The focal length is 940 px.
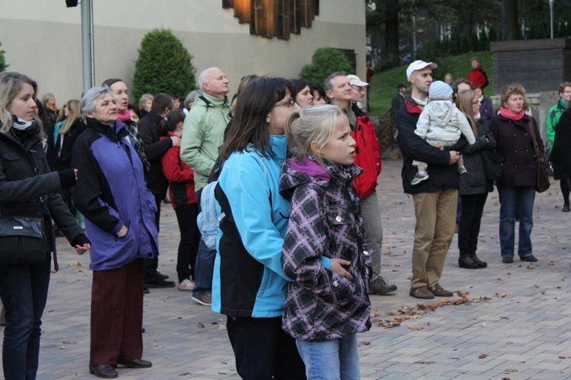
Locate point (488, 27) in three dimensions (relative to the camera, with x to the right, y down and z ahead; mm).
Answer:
(13251, -10631, 61401)

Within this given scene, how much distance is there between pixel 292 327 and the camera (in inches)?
163

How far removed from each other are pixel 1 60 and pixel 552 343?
1339 cm

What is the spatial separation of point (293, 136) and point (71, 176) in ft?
5.69

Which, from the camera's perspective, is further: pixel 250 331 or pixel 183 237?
pixel 183 237

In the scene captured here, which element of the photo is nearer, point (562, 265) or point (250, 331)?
point (250, 331)

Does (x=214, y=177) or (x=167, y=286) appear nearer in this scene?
(x=214, y=177)

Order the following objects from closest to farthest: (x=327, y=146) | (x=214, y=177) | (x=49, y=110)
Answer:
(x=327, y=146) < (x=214, y=177) < (x=49, y=110)

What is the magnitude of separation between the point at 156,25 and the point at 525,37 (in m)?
26.4

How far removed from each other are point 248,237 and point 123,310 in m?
2.64

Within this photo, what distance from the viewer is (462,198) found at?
1072cm

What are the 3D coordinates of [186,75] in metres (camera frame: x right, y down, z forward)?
(-2.46, -2.85, 23.45)

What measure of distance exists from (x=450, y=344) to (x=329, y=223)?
130 inches

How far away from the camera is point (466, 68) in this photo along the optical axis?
42.3 metres

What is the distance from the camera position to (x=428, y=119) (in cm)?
887

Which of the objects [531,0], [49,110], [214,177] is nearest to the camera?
[214,177]

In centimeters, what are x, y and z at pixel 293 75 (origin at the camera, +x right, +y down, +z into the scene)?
(26, -358, 2930)

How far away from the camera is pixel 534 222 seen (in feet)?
46.7

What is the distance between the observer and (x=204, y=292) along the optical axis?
8.88 meters

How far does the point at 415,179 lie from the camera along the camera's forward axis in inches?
343

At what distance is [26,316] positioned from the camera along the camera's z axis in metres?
5.47

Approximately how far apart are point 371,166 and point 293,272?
476 centimetres

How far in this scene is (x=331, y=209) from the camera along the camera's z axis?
4148 millimetres
